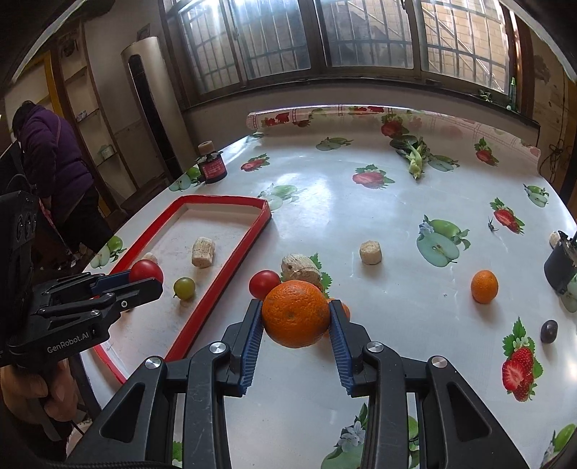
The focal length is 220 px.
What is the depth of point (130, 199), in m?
1.364
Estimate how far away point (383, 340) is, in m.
0.179
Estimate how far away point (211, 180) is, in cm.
45.9
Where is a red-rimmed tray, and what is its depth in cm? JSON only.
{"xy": [233, 220], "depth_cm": 33.9}
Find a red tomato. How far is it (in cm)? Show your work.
Pixel: (263, 280)
Edges: (251, 294), (274, 272)
Apparent span = √((274 − 251)² + (294 − 272)²) = 32 px
Actual span ≈ 3.3 cm
Distance = focal length × actual span ÷ apparent span = 220 × 3.3 ÷ 32 = 22.7 cm
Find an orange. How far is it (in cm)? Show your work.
Pixel: (295, 308)
Edges: (290, 280), (301, 347)
Apparent span = √((301 − 290)² + (347 − 280)²) = 68 px
Actual span ≈ 3.5 cm
Distance = focal length × actual span ÷ apparent span = 220 × 3.5 ÷ 68 = 11.3 cm
